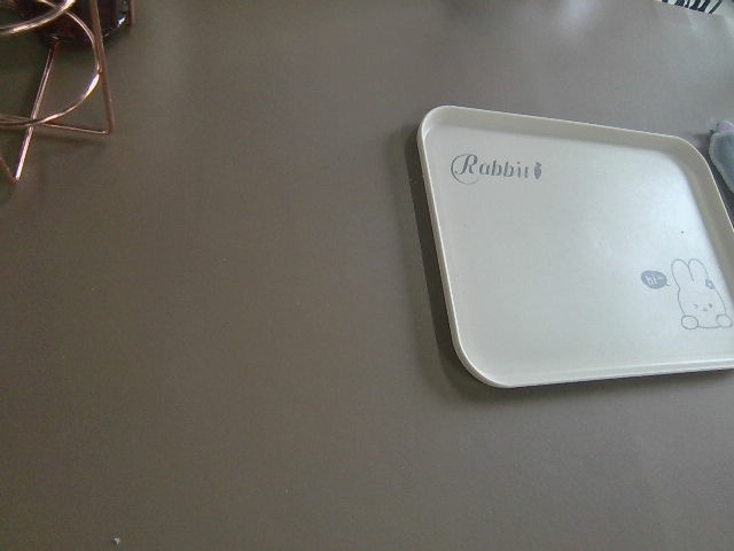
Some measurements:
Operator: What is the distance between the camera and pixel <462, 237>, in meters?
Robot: 0.39
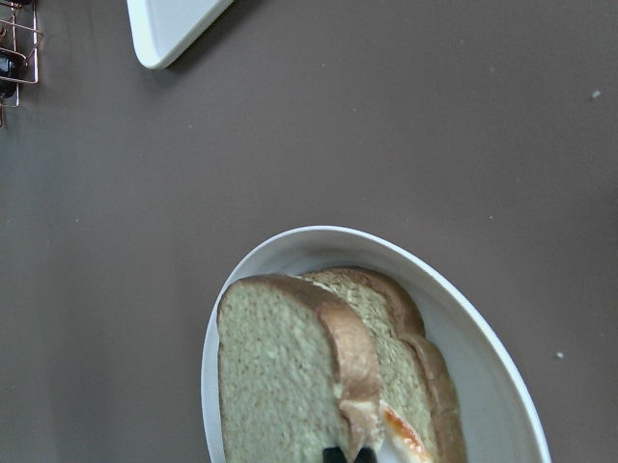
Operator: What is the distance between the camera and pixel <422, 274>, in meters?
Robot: 0.18
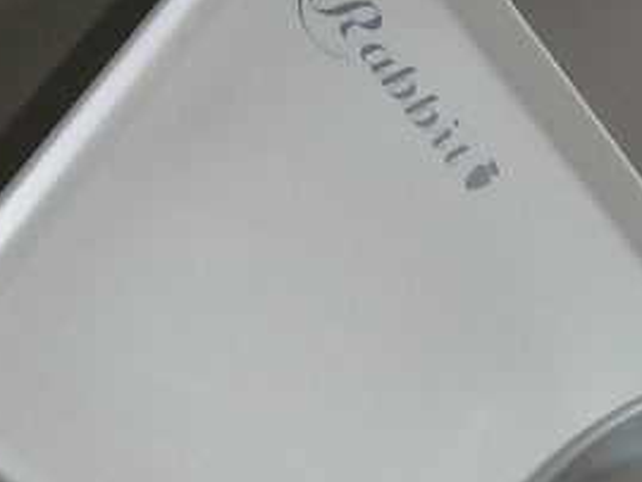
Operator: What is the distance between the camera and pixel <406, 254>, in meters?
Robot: 0.33
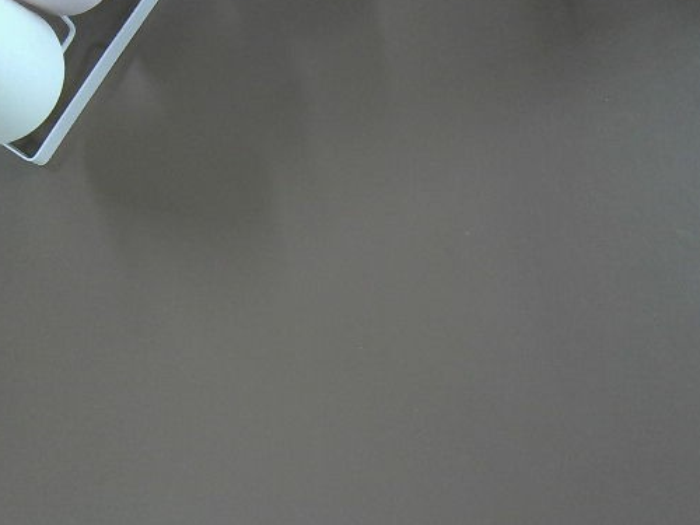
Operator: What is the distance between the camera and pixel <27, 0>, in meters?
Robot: 0.32
